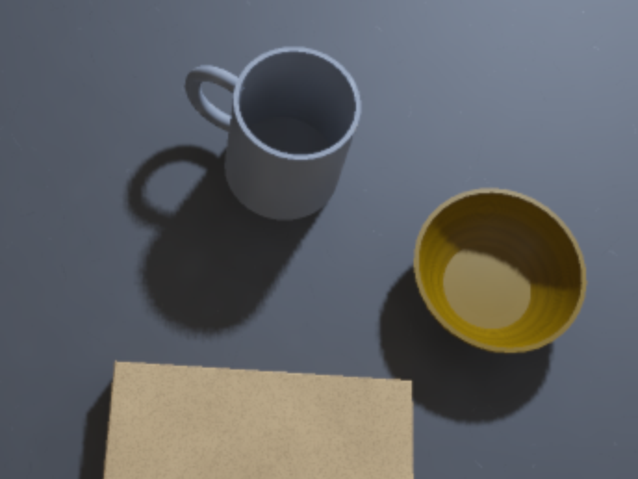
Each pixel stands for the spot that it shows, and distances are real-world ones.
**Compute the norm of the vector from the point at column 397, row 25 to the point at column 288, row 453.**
Roughly 32.6 cm.

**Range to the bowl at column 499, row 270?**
Roughly 81.1 cm.

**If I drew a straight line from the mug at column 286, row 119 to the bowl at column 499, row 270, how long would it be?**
Roughly 17.3 cm.

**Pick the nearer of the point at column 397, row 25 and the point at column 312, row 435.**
The point at column 312, row 435.

